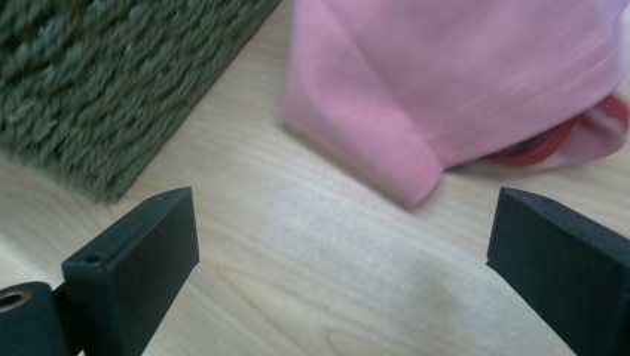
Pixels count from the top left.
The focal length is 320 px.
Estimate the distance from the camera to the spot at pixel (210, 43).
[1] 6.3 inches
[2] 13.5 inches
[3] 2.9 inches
1
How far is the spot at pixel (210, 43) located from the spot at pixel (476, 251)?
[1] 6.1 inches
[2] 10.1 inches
1
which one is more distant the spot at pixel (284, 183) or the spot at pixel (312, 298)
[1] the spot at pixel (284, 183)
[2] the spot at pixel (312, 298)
1
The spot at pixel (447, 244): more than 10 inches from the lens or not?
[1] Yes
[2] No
2
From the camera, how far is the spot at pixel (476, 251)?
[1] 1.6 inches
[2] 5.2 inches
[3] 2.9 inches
2
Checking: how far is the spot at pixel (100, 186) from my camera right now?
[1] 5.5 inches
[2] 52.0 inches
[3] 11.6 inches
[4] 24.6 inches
1
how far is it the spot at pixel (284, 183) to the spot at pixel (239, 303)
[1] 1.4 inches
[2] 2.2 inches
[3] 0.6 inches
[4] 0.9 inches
2
